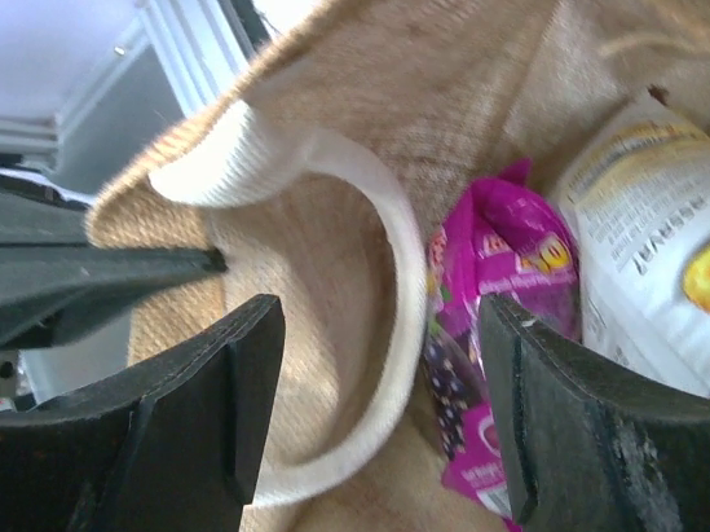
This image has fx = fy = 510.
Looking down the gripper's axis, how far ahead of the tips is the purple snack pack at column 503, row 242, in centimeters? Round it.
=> 6 centimeters or so.
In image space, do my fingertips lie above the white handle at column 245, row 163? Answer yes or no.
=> No.
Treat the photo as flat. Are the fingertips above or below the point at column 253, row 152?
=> The fingertips appear below the point at column 253, row 152 in the photo.
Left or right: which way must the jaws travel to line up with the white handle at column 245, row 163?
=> Looks like left.
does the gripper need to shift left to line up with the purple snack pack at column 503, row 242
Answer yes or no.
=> no
